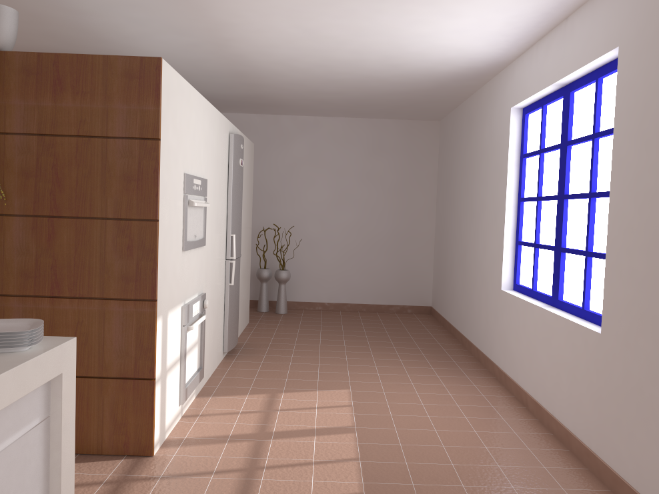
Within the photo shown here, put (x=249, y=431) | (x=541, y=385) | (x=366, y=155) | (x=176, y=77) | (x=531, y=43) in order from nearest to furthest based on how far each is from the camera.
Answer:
(x=176, y=77)
(x=249, y=431)
(x=541, y=385)
(x=531, y=43)
(x=366, y=155)

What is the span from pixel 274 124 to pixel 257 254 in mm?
1687

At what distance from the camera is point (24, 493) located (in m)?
1.84

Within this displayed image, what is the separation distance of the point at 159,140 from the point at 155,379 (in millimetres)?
1203

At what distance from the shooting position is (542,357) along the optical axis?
3.77 metres

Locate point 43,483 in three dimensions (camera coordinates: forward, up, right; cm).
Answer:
(197, -78, -95)

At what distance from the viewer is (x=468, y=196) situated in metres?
5.91

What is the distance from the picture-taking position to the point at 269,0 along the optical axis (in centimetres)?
346

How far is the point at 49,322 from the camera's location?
2.96 metres

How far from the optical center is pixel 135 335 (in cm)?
297

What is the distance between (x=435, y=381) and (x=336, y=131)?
401 cm

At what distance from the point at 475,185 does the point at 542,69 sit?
1782mm

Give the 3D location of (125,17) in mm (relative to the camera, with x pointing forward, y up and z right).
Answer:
(3880, 1504, -1339)

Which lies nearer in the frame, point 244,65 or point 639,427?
point 639,427

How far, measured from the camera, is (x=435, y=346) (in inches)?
228

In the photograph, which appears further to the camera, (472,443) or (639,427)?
(472,443)

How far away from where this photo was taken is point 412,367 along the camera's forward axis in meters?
4.98

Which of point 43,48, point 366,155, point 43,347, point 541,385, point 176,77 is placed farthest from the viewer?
point 366,155

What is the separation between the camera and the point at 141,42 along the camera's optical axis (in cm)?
445

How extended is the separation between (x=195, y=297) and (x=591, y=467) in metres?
2.49

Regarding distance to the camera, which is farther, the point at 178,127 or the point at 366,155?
the point at 366,155

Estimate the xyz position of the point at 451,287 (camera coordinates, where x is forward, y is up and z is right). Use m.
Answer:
(6.53, -0.44, 1.35)

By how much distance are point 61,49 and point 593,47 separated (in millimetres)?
3940
